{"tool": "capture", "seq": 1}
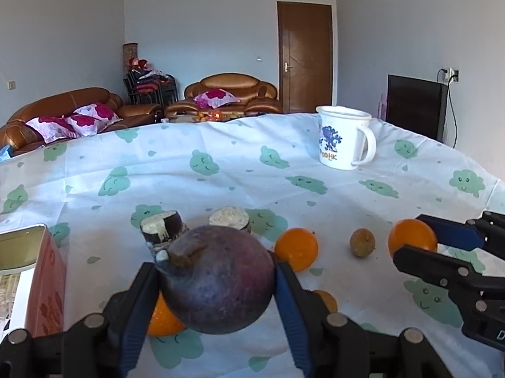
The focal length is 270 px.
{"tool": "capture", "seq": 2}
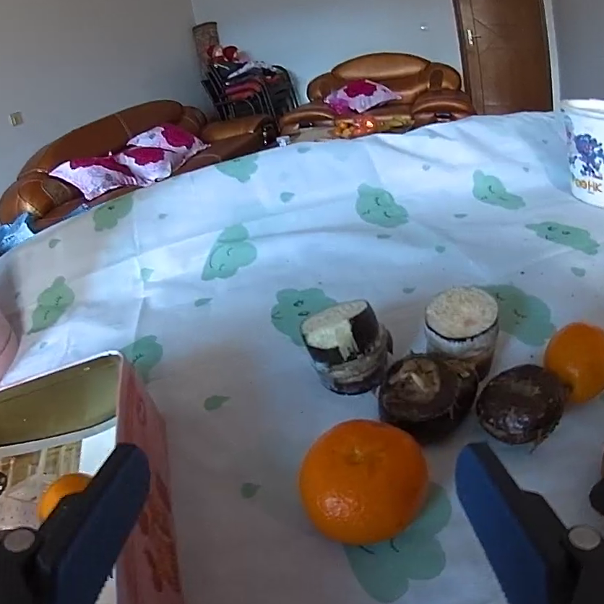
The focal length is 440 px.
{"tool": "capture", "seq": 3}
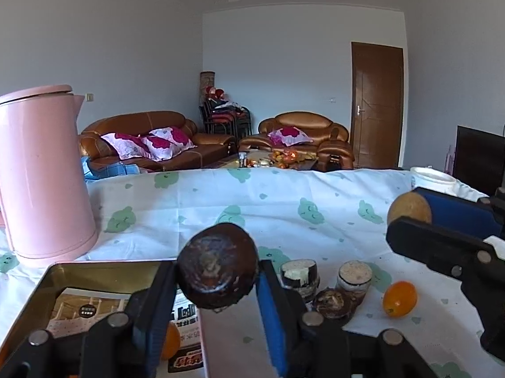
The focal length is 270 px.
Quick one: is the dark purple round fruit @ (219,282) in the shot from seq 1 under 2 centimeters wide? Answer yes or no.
No.
